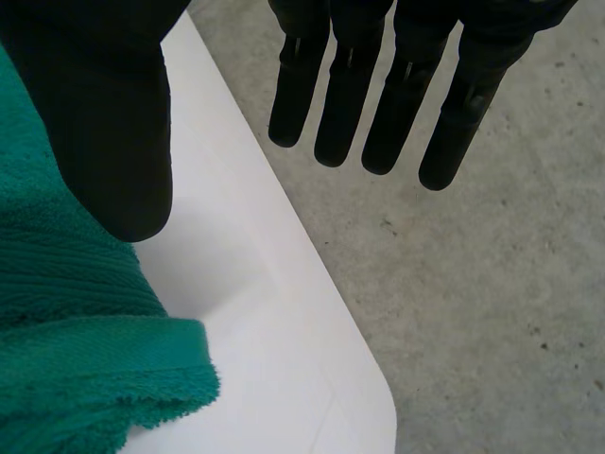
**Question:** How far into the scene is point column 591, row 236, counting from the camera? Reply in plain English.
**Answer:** The range from the camera to point column 591, row 236 is 44.3 cm.

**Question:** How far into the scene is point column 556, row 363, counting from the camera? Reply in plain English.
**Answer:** The range from the camera to point column 556, row 363 is 47.0 cm.

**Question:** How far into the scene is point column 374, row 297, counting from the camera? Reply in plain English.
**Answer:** The range from the camera to point column 374, row 297 is 53.1 cm.

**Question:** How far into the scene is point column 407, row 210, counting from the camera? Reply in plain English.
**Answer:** The range from the camera to point column 407, row 210 is 50.3 cm.

